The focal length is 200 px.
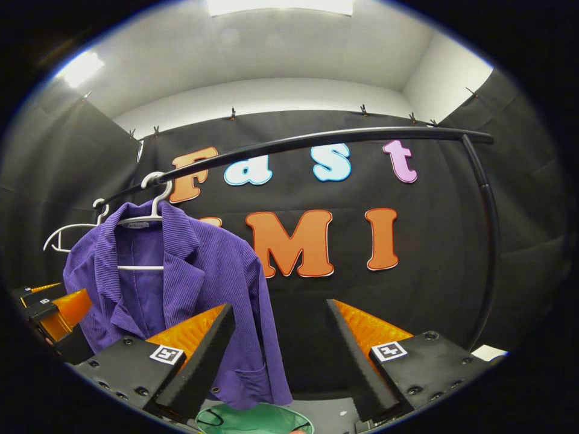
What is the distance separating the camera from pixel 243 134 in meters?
0.923

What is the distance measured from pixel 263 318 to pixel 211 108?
180.6 cm

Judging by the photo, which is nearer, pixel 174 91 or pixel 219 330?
pixel 219 330

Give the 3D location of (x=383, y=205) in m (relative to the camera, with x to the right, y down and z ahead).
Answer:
(0.449, -0.065, 0.843)

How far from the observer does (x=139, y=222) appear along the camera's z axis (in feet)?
0.950

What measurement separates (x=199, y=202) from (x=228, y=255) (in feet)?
2.027

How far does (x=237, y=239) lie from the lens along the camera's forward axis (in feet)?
1.216

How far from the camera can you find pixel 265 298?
35.9 cm

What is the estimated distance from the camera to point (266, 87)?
1434 millimetres

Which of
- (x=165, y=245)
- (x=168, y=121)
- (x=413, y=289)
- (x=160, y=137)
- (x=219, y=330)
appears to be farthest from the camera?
(x=168, y=121)

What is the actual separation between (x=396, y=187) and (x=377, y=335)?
947 mm

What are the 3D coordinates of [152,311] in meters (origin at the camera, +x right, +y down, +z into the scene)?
(-0.264, 0.211, 0.265)

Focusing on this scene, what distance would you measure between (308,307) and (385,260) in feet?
1.380

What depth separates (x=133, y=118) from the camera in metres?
1.391

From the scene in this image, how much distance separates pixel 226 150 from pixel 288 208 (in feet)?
1.537

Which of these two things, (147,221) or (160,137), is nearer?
(147,221)

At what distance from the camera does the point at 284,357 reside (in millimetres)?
711

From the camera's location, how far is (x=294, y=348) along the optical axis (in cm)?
72.3

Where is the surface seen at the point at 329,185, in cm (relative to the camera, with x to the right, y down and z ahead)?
(18.5, -16.4, 86.4)

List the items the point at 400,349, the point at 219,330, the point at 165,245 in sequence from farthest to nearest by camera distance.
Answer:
the point at 165,245 → the point at 219,330 → the point at 400,349

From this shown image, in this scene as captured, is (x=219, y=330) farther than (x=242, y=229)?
No

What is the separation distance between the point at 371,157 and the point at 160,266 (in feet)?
3.291

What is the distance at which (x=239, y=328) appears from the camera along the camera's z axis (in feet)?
1.049
